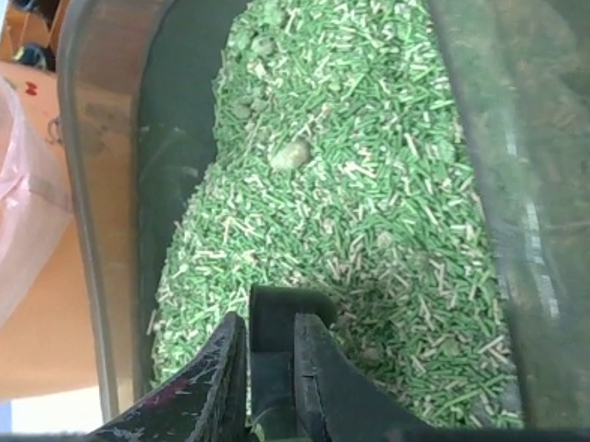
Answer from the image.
The camera's distance to the spot at (418, 262) comes out to 216 mm.
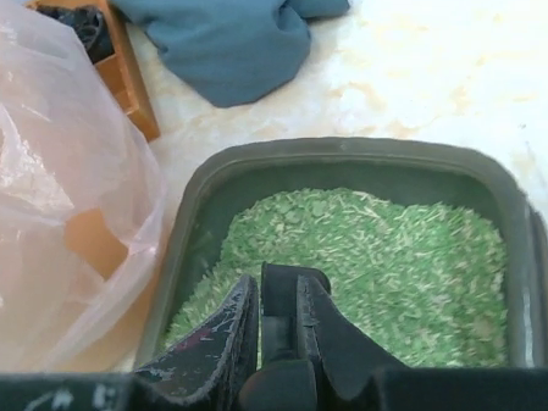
The camera's distance to the spot at (381, 53) comes out to 490 mm.
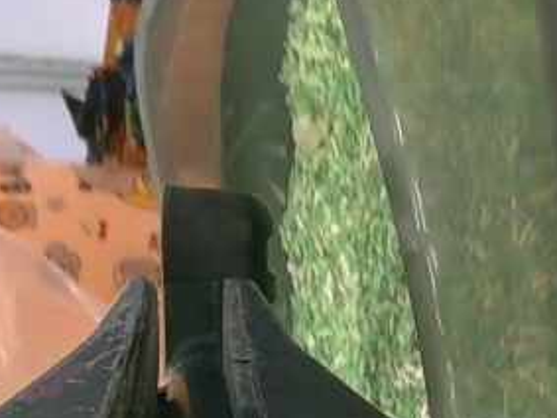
The camera's distance to the spot at (221, 251) comes out to 175 mm.
